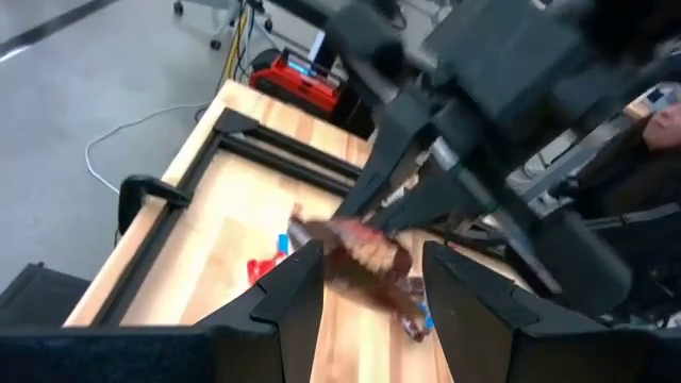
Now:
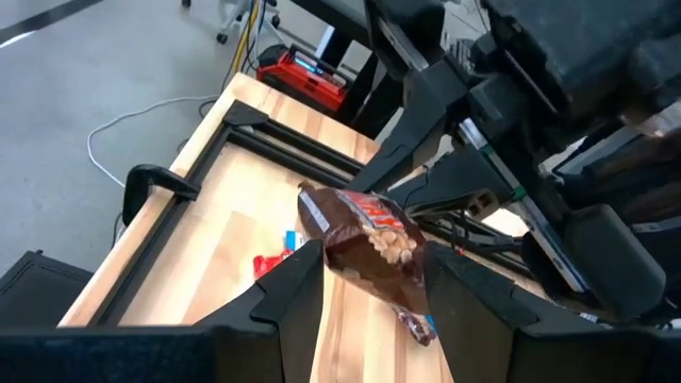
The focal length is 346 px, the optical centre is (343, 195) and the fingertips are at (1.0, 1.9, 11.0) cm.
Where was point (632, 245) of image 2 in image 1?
[596, 249]
